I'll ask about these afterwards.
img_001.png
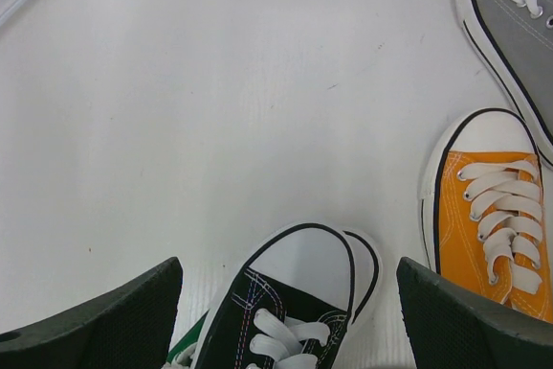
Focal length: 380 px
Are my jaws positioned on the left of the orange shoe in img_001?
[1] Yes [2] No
1
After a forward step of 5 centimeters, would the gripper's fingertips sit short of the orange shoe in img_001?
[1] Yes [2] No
1
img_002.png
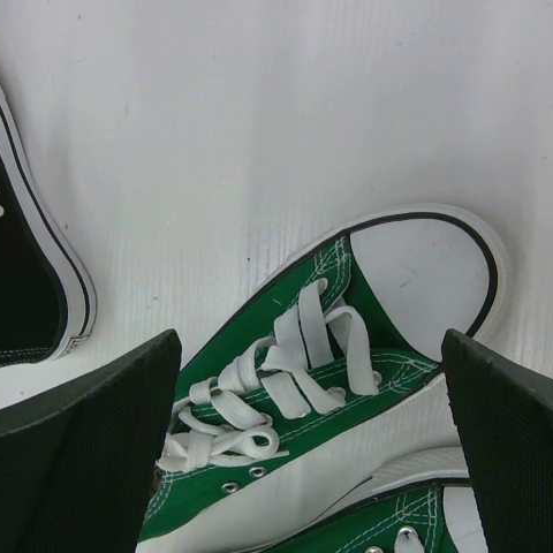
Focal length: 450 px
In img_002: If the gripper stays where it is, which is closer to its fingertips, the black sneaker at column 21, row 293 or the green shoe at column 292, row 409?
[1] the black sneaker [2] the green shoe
2
